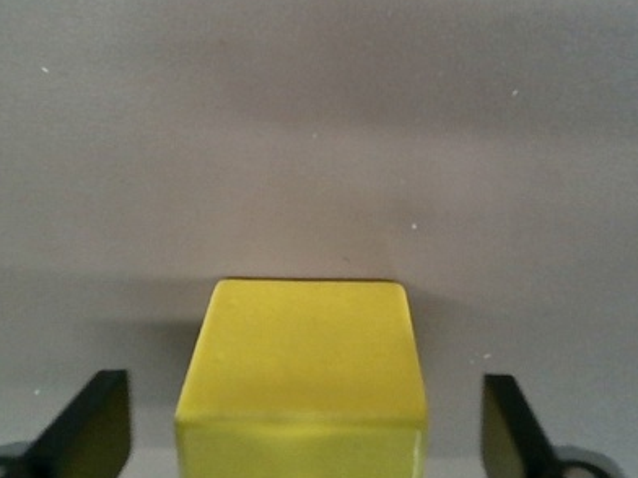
| can see the yellow block | Yes. |
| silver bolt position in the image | Not in view. |
